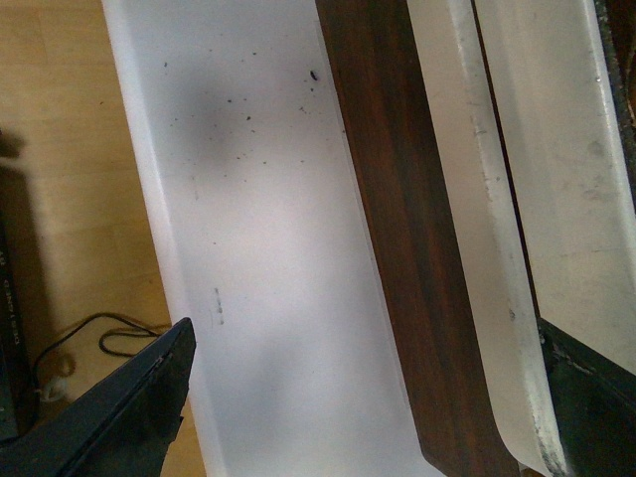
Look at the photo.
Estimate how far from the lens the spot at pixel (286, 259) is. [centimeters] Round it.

The spot at pixel (286, 259) sits about 24 centimetres away.

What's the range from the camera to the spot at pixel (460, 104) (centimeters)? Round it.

About 10 centimetres.

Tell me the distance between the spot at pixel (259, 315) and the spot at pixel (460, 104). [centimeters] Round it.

Roughly 17 centimetres in a straight line.

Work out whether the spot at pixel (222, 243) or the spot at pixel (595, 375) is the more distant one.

The more distant is the spot at pixel (222, 243).

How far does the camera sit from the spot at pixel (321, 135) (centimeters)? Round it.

It's roughly 25 centimetres from the lens.

